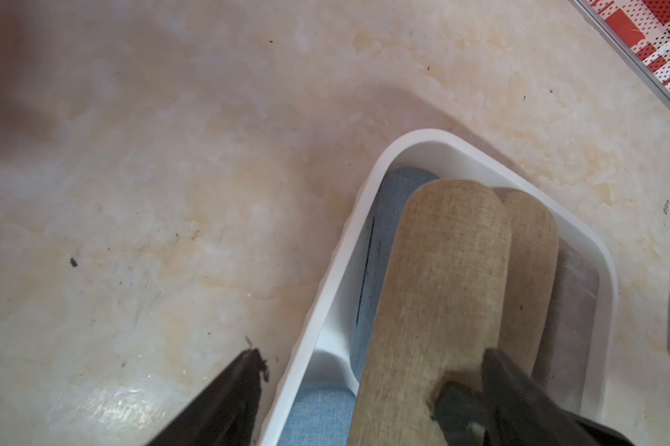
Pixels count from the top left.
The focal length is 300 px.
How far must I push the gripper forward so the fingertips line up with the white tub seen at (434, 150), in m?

0.137 m.

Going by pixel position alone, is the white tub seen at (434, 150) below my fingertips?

No.

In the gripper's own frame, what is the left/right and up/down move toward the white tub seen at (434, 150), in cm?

4.6 cm to the right / 2.2 cm up.

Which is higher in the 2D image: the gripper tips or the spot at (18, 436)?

The gripper tips.

